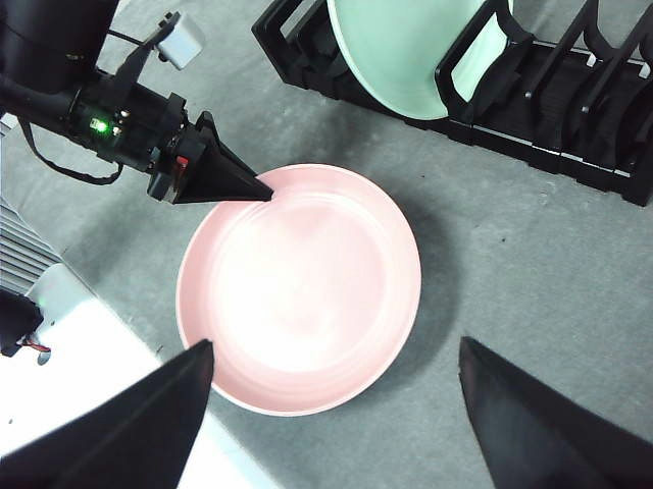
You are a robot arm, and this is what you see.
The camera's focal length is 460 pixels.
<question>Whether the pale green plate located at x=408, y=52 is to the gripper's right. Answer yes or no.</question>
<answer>yes</answer>
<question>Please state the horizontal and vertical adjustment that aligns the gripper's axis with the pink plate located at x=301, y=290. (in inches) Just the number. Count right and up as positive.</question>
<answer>[-1, -4]</answer>
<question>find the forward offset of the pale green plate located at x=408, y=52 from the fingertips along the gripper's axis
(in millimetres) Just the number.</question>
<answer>328</answer>
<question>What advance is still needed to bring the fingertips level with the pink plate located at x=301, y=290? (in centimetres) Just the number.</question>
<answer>26</answer>
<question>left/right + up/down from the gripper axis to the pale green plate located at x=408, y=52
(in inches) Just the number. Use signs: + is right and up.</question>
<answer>[3, 3]</answer>
